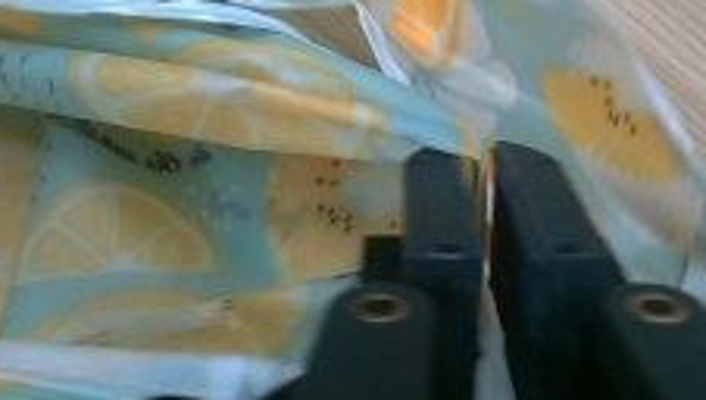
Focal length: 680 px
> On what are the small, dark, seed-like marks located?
On the yellow fruit shapes
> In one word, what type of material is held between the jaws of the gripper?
Fabric
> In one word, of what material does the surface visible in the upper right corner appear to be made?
Wood
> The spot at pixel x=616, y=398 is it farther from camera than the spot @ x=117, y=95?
No.
